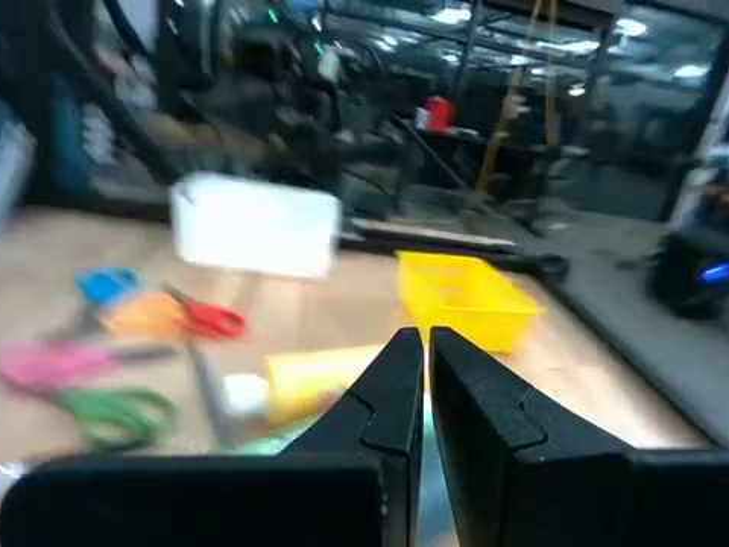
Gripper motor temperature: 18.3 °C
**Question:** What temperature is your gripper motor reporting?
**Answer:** My gripper motor is reporting 18.3 °C.

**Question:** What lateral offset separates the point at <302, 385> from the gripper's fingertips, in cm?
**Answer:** left: 7.0 centimetres

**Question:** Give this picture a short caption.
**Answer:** Gripper above a cluttered wooden table

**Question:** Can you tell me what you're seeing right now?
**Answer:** My black gripper is over a light wooden table holding scissors with colourful handles, a yellow basket, a yellow cylindrical object with a white end and a white rectangular object, with dark glass behind.

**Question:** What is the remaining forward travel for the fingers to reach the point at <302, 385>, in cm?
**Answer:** 19.6 centimetres

